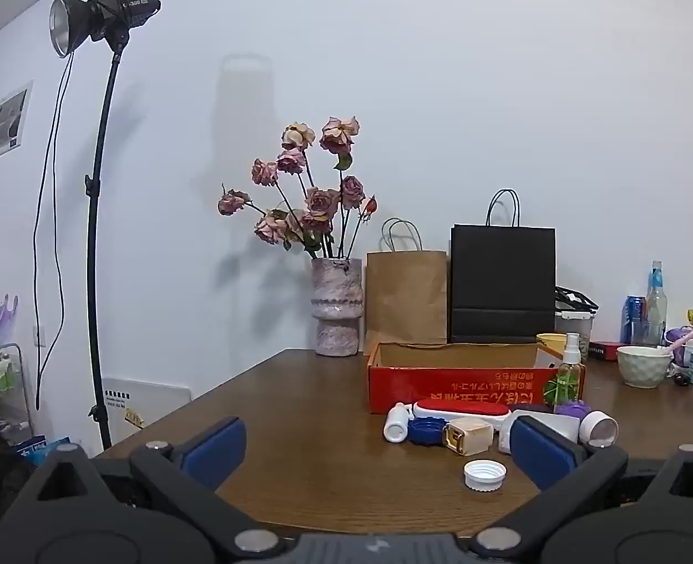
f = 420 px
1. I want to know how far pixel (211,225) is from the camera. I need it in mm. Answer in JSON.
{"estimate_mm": 1196}
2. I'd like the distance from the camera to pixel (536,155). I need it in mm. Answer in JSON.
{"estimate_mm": 1010}
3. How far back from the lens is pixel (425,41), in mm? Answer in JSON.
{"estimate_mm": 1068}
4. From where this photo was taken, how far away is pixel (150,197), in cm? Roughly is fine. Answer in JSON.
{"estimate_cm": 124}
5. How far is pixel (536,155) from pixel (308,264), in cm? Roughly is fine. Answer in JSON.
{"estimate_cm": 70}
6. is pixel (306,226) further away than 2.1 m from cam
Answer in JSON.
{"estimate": false}
